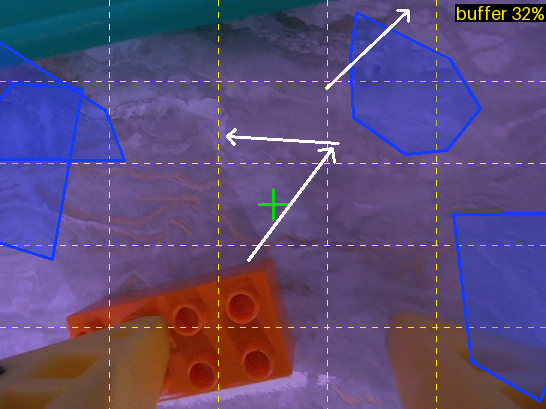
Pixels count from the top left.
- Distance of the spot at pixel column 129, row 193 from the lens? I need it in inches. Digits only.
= 5
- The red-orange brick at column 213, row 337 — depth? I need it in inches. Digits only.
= 4
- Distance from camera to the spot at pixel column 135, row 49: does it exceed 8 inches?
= No.
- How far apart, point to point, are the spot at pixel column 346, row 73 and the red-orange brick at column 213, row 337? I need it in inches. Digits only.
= 4
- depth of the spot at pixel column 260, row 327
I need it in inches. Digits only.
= 4
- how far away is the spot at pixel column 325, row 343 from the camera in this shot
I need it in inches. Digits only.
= 4
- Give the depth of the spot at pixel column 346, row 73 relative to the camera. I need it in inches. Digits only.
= 4
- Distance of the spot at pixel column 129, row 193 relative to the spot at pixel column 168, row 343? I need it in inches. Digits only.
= 2
